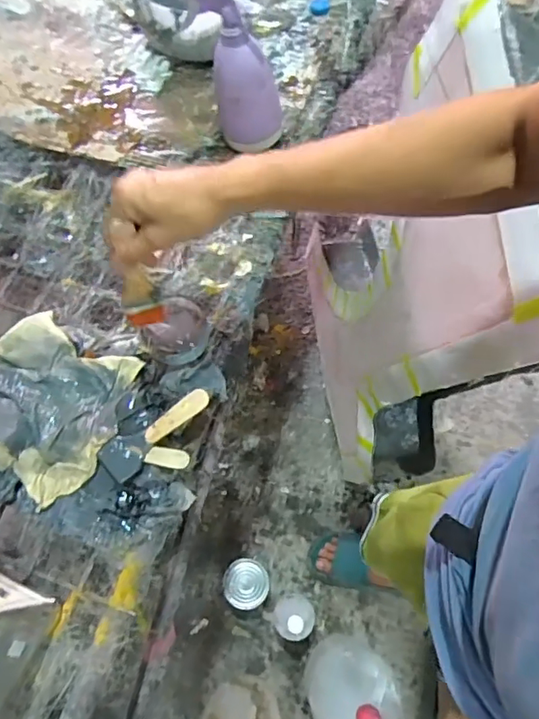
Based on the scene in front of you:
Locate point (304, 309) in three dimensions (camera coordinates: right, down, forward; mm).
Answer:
(94, -136, 1421)

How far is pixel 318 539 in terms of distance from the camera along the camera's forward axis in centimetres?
119.6

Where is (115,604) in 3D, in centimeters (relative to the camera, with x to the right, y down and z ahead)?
(-15.2, 24.3, 52.4)

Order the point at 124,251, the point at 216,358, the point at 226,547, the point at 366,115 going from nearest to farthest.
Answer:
the point at 124,251, the point at 216,358, the point at 226,547, the point at 366,115

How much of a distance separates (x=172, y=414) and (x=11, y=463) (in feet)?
0.560

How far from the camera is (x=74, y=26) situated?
77.2 cm

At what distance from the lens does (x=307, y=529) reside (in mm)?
1238

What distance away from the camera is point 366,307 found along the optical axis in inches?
37.99

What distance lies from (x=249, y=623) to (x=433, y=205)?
3.525 ft

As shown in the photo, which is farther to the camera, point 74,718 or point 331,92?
point 331,92

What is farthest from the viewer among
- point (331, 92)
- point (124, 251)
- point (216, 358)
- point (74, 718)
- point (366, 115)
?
point (366, 115)

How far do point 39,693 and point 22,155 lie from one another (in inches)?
25.24

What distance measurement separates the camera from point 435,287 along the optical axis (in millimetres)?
696

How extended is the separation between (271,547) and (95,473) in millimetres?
768

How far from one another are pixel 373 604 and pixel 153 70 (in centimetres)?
114.5

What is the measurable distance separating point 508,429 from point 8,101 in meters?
1.263

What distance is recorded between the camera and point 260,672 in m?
1.147

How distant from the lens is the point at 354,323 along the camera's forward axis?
102.2 centimetres

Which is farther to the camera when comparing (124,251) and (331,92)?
(331,92)

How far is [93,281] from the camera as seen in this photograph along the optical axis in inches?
25.92

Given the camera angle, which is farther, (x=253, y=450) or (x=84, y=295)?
(x=253, y=450)

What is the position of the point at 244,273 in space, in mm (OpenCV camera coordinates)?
(-32, -108, 661)

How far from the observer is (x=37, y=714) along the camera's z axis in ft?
1.615
